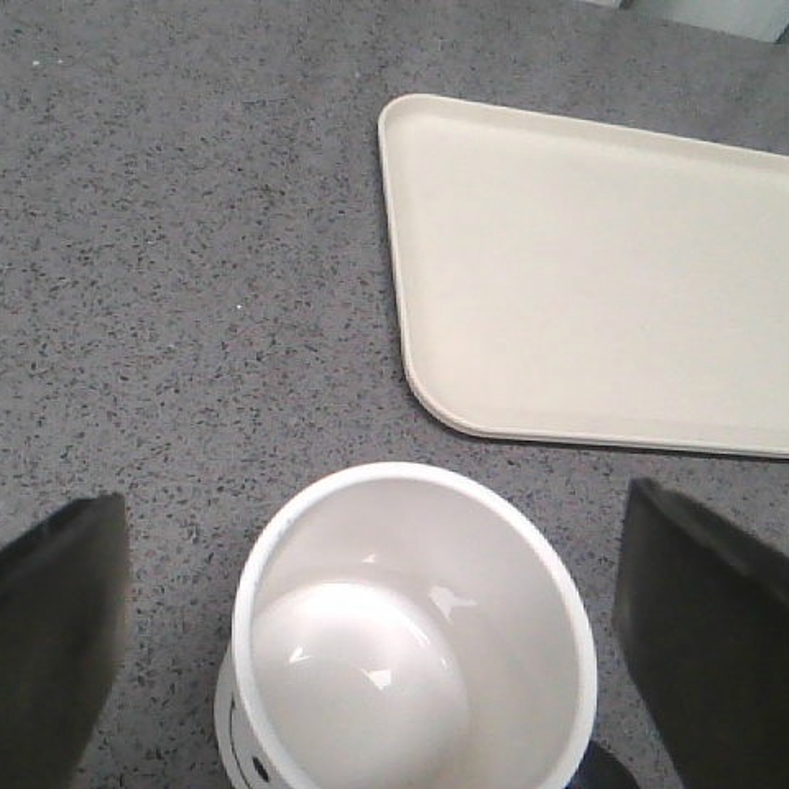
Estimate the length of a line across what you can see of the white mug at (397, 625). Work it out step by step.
Physical size ≈ 9.5 cm
Endpoints: (232, 625), (589, 625)
Apparent size = 589 - 232 = 357 px
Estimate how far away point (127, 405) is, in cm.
31.1
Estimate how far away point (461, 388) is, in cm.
35.5
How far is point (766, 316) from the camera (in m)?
0.437
